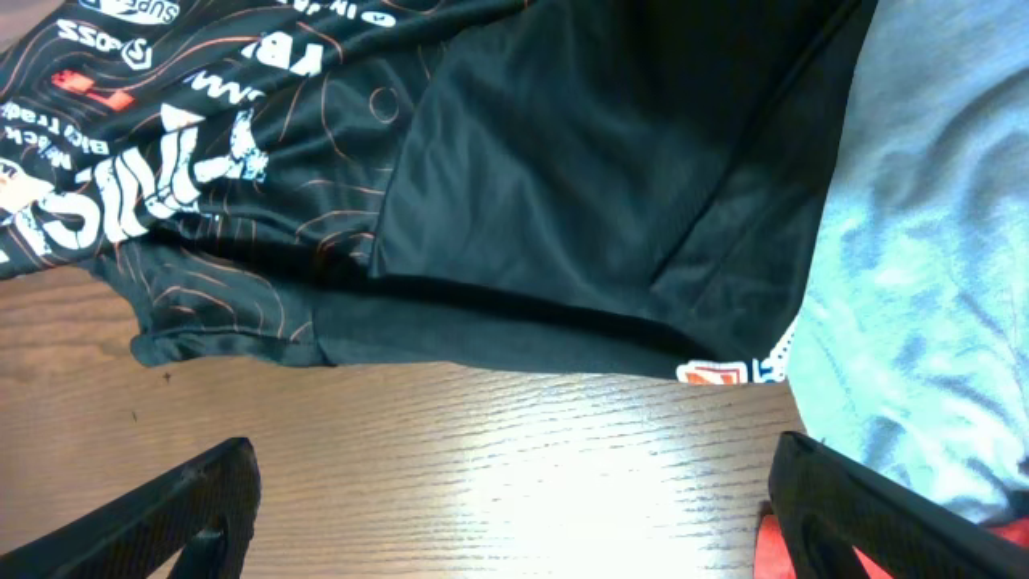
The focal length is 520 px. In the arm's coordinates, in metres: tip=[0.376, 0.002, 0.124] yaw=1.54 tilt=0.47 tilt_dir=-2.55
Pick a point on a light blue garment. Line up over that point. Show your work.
Light blue garment: pixel (909, 361)
Going straight down, the gripper lands at: (598, 359)
Offset right in the image ≈ 0.113 m
Offset up in the image ≈ 0.004 m
Image right, in the arm's axes = (cos(yaw), sin(yaw)) = (cos(1.54), sin(1.54)) = (0.031, 1.000)
Image up, in the arm's axes = (-sin(yaw), cos(yaw)) = (-1.000, 0.031)
Move = offset right * image right + offset up * image up = 0.113 * (0.031, 1.000) + 0.004 * (-1.000, 0.031) = (0.000, 0.113) m
Goal = tip + move = (0.376, 0.002) + (0.000, 0.113) = (0.376, 0.115) m
Length of the move = sqrt(0.000^2 + 0.113^2) = 0.113 m
Lined up to begin with (within 0.02 m)? 0.113 >= 0.02, so no
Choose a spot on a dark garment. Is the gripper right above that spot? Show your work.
Dark garment: pixel (494, 184)
Going straight down, the gripper lands at: (598, 359)
Offset right in the image ≈ -0.047 m
Offset up in the image ≈ 0.075 m
Image right, in the arm's axes = (cos(yaw), sin(yaw)) = (cos(1.54), sin(1.54)) = (0.031, 1.000)
Image up, in the arm's axes = (-sin(yaw), cos(yaw)) = (-1.000, 0.031)
Move = offset right * image right + offset up * image up = -0.047 * (0.031, 1.000) + 0.075 * (-1.000, 0.031) = (-0.076, -0.045) m
Goal = tip + move = (0.376, 0.002) + (-0.076, -0.045) = (0.300, -0.043) m
Length of the move = sqrt((-0.076)^2 + (-0.045)^2) = 0.088 m
Lined up (within 0.02 m)? 0.088 >= 0.02, so no
